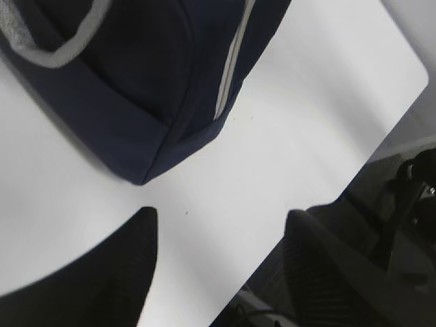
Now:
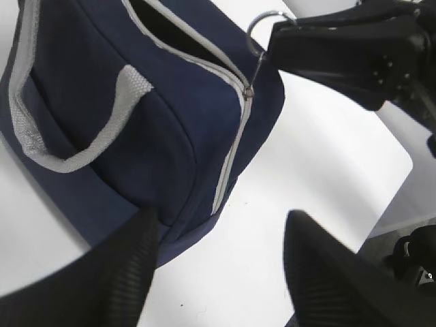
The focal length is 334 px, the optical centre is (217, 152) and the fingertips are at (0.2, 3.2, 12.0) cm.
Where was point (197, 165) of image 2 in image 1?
[195, 49]
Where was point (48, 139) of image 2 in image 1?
[35, 32]
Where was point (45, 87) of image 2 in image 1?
out of view
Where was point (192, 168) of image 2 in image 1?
[190, 50]
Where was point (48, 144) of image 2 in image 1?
[36, 38]
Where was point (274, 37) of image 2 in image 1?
out of view
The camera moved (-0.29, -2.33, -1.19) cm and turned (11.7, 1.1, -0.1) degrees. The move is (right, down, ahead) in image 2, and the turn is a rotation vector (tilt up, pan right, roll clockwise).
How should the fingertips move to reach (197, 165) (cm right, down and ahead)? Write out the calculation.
Same point in image 1: (195, 49)
Lens distortion: small
Corrected for the turn = (195, 49) rotated by (-11.7, -1.1, 0.1) degrees = (190, 120)
Disparity in y = 120 - 165 = -45 px
Pixels from centre = 120 - 152 = -32 px
Depth = (focal length * move down - pixels from centre * move ahead) / disparity = (334 * (-2.33) - (-32) * (-1.19)) / (-45) = (-778.22 - 38.08) / (-45) = -816.3 / (-45) = 18.1 cm
Right of the camera = (x - centre x) * depth / focal length = (197 - 217) * 18.1 / 334 = -1.1 cm
Down from the camera = (y - centre y) * depth / focal length = (165 - 152) * 18.1 / 334 = 0.7 cm
Offset = (right, down, depth) - fingertips = (-1.1, 0.7, 18.1) - (0.2, 3.2, 12.0) = (-1.3, -2.5, 6.1) cm
If I closed now, would that point be between the fingertips? no
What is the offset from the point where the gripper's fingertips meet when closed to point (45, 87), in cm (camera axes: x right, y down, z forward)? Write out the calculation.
Same point in image 1: out of view, so can't triangulate
Depth by eye ~ 24.3 cm
Right of the camera ~ -12.3 cm
Down from the camera ~ -4.7 cm
Offset = (right, down, depth) - fingertips = (-12.3, -4.7, 24.3) - (0.2, 3.2, 12.0) = (-12.5, -7.9, 12.3) cm
If I closed now, would that point be between the fingertips? no
